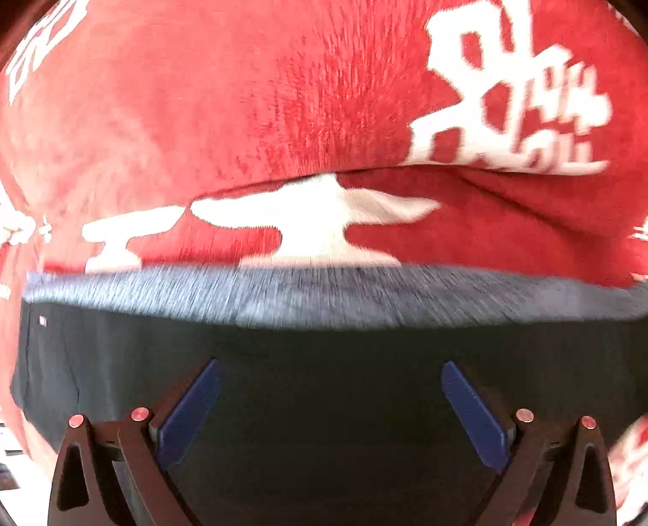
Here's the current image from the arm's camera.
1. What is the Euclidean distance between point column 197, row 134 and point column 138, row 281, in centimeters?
10.3 cm.
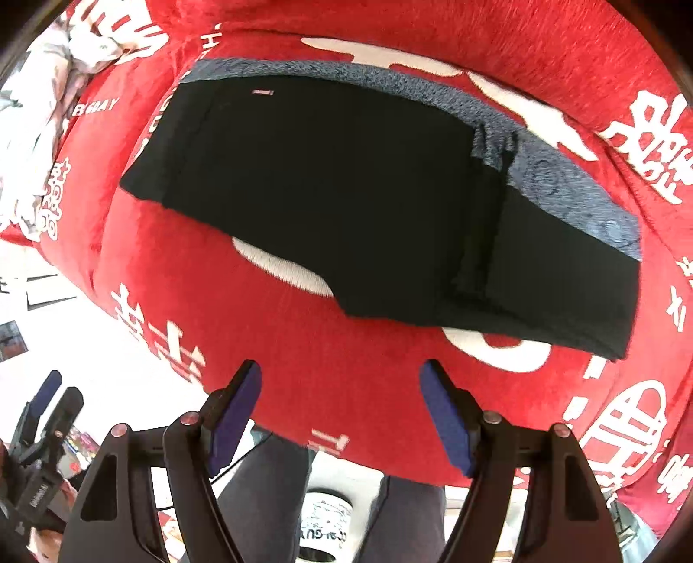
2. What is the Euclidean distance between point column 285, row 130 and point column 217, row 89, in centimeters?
10.5 cm.
